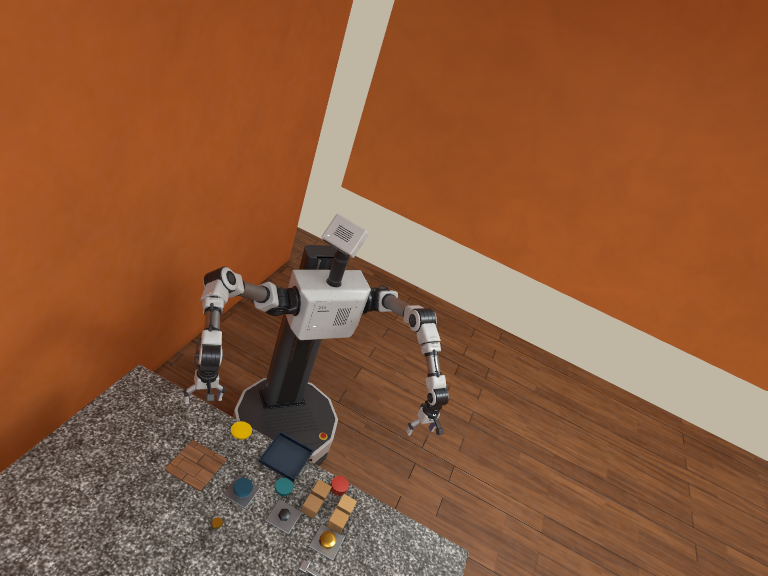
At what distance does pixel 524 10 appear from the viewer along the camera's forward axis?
14.741 ft

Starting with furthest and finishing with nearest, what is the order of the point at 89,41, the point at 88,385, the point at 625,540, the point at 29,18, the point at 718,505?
the point at 718,505
the point at 625,540
the point at 88,385
the point at 89,41
the point at 29,18

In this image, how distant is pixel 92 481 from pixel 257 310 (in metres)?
2.132

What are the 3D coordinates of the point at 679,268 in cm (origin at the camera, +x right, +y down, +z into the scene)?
(268.4, -17.7, 498.8)

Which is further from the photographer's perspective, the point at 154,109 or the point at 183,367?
the point at 183,367

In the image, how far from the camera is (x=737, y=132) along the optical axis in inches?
171.00

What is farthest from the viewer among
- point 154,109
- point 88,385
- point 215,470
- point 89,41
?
point 88,385

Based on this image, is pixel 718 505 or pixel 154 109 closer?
pixel 154 109

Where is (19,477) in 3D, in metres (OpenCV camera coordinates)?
(-1.211, 0.630, 1.824)

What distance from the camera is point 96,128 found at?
78.02 inches

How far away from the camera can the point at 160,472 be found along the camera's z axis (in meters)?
1.984

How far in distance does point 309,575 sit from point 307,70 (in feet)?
8.842

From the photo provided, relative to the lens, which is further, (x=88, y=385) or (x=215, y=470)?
(x=88, y=385)

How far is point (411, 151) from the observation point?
212.98 inches

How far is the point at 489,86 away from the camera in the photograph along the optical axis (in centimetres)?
486.4

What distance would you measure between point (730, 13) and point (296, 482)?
4415mm

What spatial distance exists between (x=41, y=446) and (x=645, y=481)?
361.3cm

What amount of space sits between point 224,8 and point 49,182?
1041 millimetres

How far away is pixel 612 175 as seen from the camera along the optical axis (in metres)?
4.831

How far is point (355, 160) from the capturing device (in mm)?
5678

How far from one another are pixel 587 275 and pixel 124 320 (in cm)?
419.1

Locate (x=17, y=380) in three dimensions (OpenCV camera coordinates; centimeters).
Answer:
(-147.8, 37.3, 221.4)

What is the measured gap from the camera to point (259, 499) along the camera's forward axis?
6.617 ft
